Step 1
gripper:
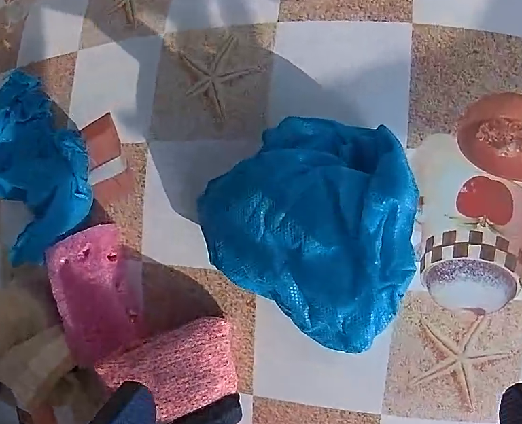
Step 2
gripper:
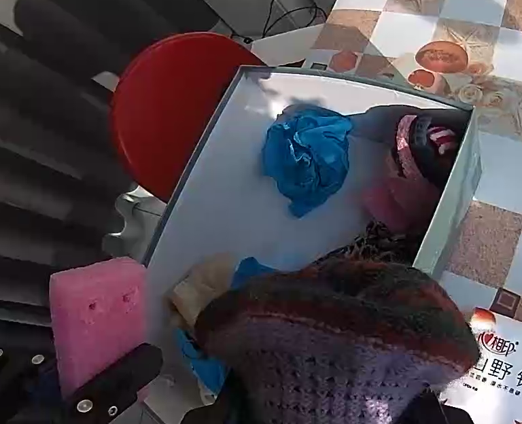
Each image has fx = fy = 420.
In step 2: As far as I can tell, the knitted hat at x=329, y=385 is 8.8 centimetres from the camera.
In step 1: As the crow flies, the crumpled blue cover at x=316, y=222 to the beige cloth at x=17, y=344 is 17.9 centimetres.
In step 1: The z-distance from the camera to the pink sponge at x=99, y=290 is 20.5 centimetres.
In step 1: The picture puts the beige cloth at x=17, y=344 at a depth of 19.7 centimetres.
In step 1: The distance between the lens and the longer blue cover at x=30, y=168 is 21.0 centimetres.
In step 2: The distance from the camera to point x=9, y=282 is 99.0 centimetres.
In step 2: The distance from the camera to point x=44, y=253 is 108.3 centimetres.
